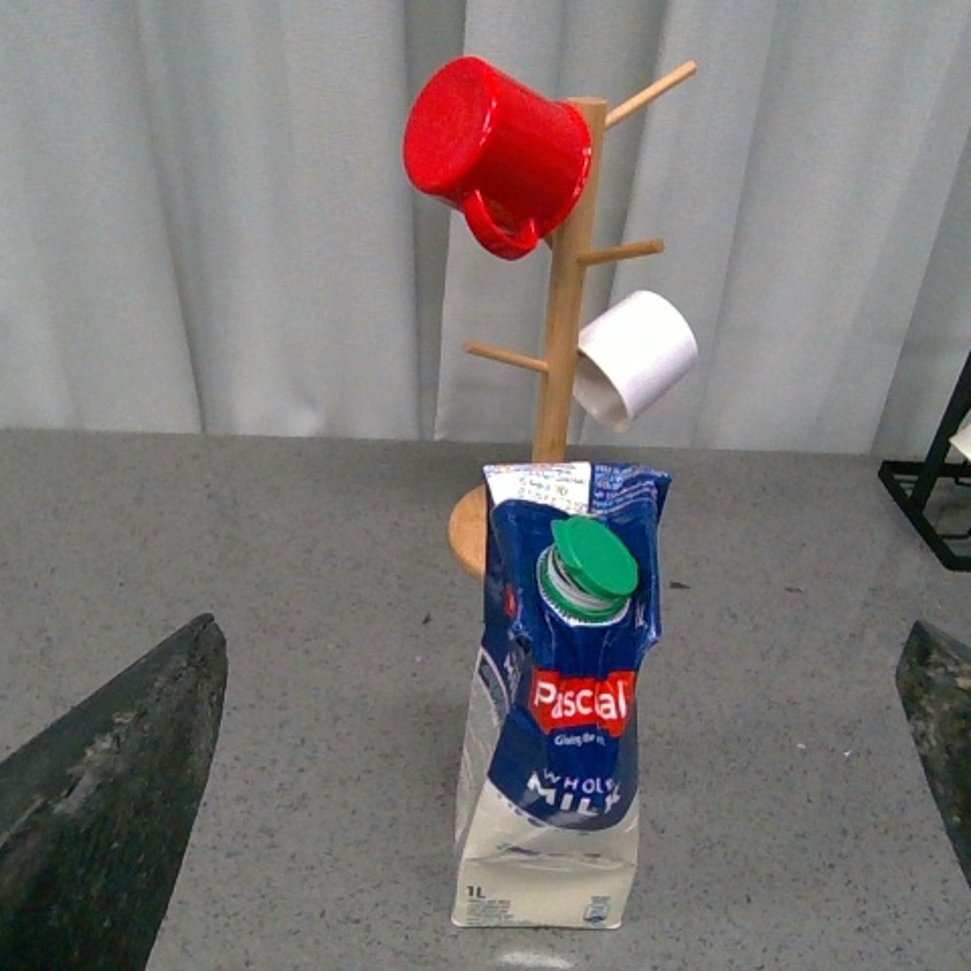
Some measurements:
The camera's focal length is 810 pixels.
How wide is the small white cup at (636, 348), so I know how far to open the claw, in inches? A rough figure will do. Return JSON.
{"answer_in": 3}
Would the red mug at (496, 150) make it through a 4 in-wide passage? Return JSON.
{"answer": true}
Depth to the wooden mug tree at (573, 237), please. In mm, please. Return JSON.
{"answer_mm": 456}
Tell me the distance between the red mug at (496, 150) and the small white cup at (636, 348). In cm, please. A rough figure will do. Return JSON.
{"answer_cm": 17}
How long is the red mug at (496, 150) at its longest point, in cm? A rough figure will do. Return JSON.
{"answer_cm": 9}
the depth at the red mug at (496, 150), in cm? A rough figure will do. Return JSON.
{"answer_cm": 38}
